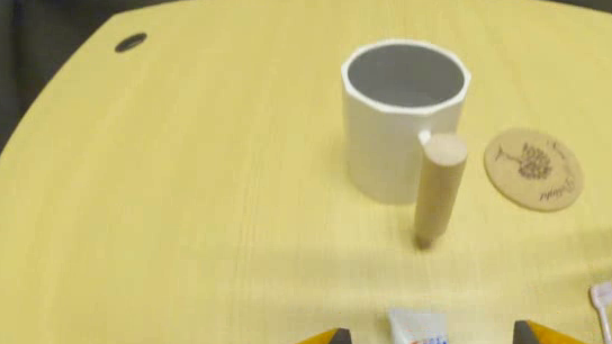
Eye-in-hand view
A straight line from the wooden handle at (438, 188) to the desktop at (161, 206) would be 21.3 centimeters long.
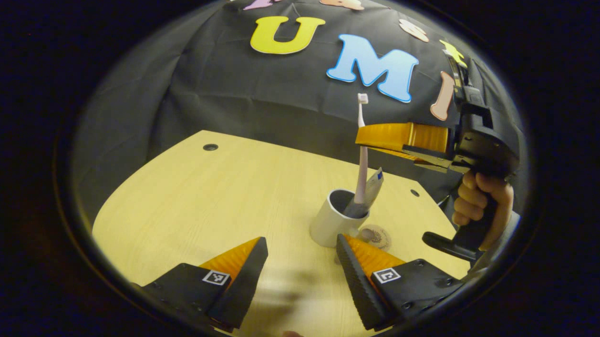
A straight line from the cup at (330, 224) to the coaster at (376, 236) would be 18.4 centimeters long.
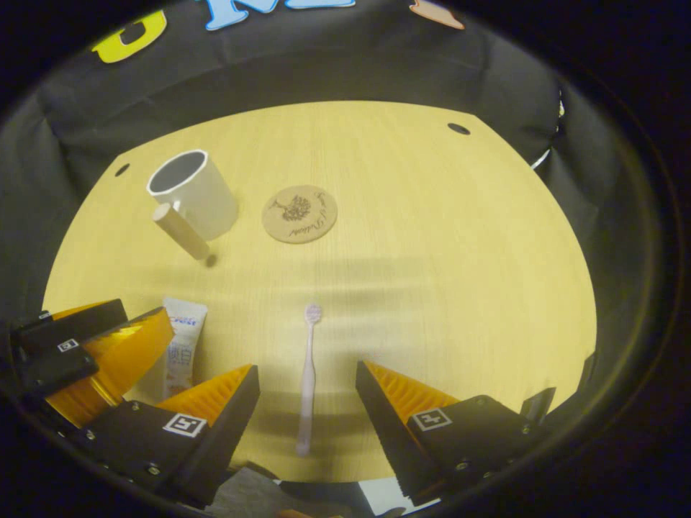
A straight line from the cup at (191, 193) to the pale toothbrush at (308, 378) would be 22.6 centimeters long.
